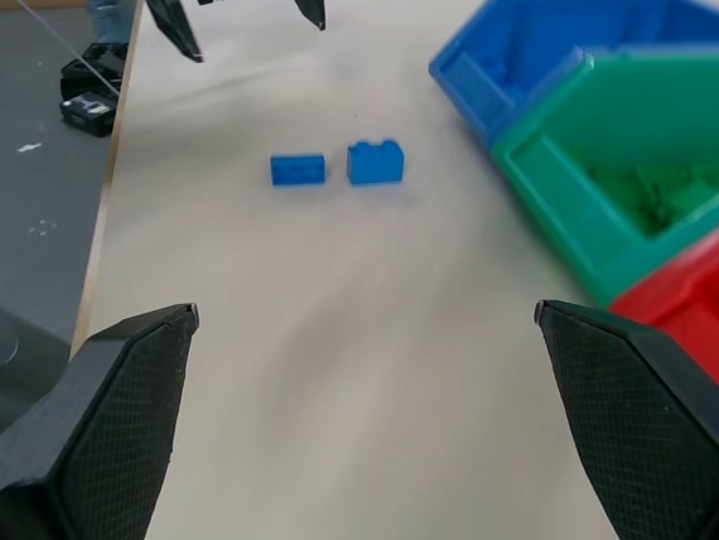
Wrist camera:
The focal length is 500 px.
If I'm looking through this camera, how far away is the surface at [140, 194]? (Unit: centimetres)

Around 27.7cm

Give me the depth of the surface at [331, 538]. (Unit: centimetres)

Around 15.0cm

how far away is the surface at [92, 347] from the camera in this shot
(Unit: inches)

Around 2.8in

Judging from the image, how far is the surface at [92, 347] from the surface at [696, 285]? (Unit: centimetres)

Around 18.5cm

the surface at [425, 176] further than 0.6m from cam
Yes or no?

No

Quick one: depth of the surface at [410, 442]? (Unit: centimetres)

Around 17.6cm

